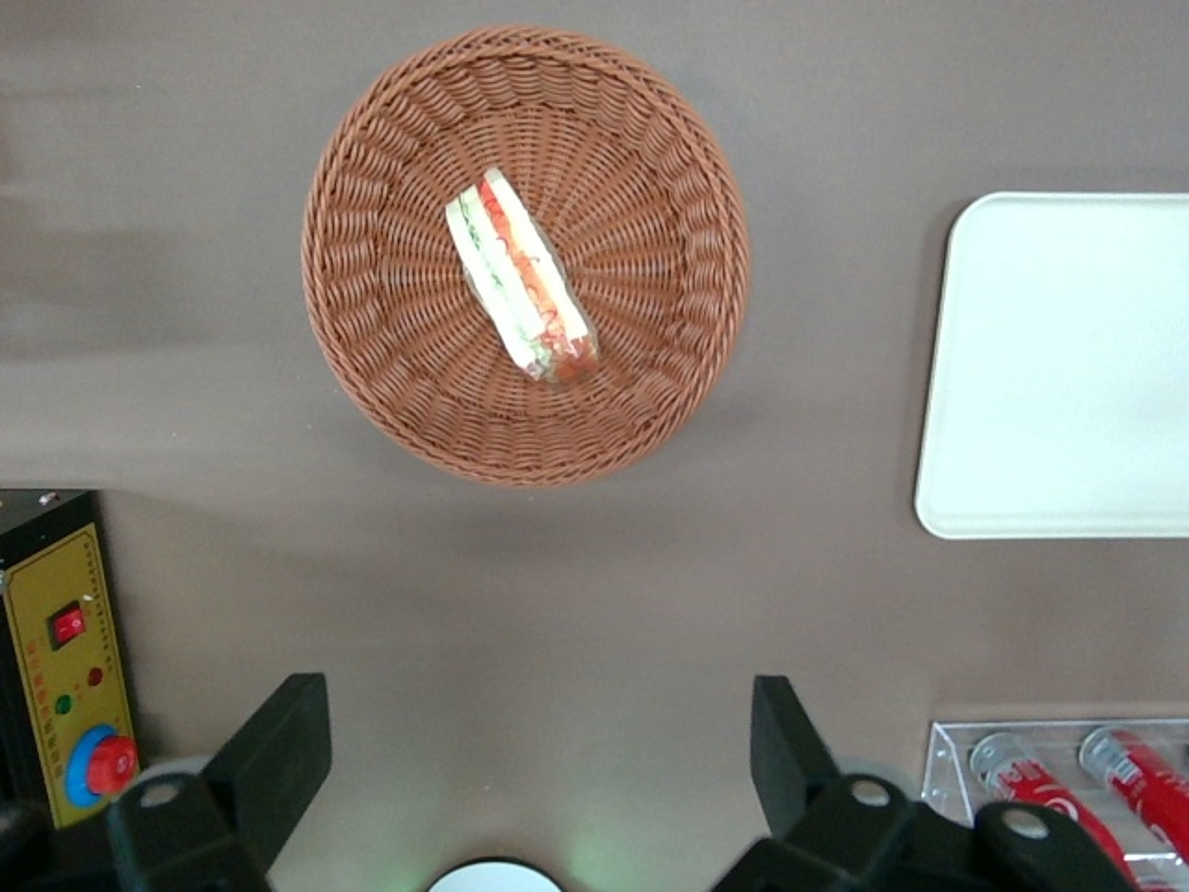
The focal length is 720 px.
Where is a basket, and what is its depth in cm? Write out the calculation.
Pixel: (374, 355)
Endpoints: (301, 256), (747, 256)
Apparent span = 747 - 301 = 446 px
True span: about 29.0 cm
Depth = focal length * true span / apparent span = 720 * 29.0 / 446 = 46.8 cm
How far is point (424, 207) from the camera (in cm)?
50.3
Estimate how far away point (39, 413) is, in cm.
54.0
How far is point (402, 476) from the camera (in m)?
0.56
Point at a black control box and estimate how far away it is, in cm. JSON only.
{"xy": [65, 651], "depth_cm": 51.7}
